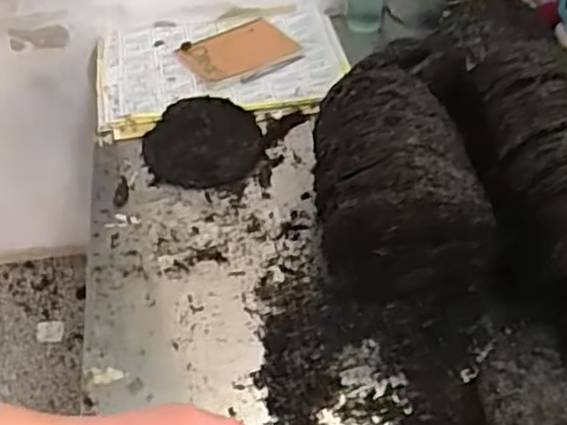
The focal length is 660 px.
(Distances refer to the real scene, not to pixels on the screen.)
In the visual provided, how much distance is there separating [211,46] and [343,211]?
0.622m

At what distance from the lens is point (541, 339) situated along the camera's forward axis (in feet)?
2.612

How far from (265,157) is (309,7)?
0.440m

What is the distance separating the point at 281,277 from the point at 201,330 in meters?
0.135

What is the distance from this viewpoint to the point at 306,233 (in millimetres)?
975

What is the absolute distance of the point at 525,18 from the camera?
3.837ft

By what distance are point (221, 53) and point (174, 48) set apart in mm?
104

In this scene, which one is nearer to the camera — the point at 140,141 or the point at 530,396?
the point at 530,396

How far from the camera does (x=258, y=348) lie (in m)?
0.828

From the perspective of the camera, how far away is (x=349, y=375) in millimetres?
802

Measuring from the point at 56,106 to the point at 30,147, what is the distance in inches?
5.73

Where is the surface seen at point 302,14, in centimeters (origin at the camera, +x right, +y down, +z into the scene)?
(3.9, -40.5, 135.3)

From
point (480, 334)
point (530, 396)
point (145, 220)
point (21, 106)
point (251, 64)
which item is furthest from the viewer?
point (21, 106)

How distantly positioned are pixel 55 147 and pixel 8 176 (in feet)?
0.492

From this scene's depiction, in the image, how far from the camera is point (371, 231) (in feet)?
2.551

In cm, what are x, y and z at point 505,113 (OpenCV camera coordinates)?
(29.5, -13.2, 89.3)

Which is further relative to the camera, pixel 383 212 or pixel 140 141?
pixel 140 141

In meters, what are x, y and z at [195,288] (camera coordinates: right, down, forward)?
(-0.120, 0.104, 0.898)

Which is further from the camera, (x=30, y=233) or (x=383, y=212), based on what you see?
(x=30, y=233)

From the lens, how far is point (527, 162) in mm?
830

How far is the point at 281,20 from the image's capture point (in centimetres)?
134.4

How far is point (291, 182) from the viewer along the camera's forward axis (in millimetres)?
1043

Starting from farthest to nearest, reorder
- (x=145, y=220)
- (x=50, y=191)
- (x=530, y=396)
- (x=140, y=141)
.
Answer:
(x=50, y=191) > (x=140, y=141) > (x=145, y=220) > (x=530, y=396)
